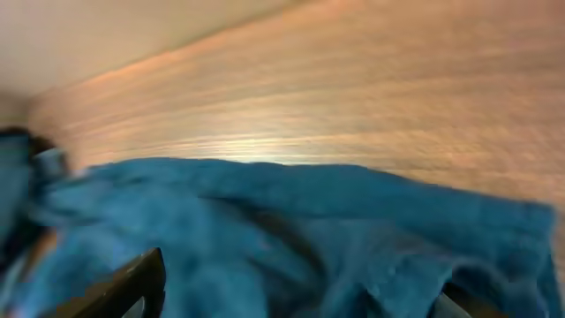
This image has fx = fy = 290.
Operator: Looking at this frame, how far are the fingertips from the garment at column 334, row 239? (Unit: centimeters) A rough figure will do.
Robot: Around 12 cm to the garment at column 334, row 239.
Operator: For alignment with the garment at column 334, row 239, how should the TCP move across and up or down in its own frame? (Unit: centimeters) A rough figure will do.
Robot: Go 4 cm right and 6 cm down.
